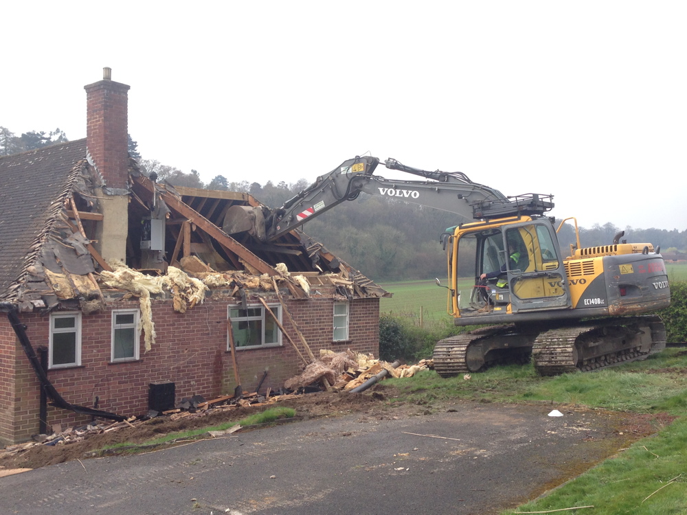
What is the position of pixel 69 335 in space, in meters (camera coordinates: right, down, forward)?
(-5.40, 1.53, 12.73)

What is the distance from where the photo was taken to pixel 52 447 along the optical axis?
33.8 ft

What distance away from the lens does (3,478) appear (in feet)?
27.8

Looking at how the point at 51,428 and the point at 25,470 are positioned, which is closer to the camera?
the point at 25,470

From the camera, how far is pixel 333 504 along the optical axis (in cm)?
617

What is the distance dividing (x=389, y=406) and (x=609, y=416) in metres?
3.69

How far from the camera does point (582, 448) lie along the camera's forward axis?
24.9ft

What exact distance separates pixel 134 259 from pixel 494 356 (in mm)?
9066

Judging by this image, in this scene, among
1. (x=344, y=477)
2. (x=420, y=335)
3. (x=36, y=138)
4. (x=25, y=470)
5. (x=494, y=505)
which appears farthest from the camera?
(x=36, y=138)

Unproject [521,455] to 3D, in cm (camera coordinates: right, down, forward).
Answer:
(204, 228, 744)

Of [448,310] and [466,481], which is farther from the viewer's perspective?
[448,310]

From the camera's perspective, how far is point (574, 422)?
8.95m

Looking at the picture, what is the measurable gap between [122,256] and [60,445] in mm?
5465

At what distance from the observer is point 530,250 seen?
12.6 meters

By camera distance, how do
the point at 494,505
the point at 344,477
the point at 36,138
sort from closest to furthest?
1. the point at 494,505
2. the point at 344,477
3. the point at 36,138

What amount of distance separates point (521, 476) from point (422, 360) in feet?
38.7

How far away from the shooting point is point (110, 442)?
995 centimetres

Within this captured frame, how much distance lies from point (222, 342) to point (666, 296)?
9.78 metres

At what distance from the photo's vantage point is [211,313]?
49.9ft

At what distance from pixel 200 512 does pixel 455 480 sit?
2.57 m

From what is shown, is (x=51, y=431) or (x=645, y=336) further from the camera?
(x=645, y=336)

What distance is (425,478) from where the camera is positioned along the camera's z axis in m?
6.78

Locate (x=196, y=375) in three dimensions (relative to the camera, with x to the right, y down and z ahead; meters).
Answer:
(-3.36, 2.70, 14.84)
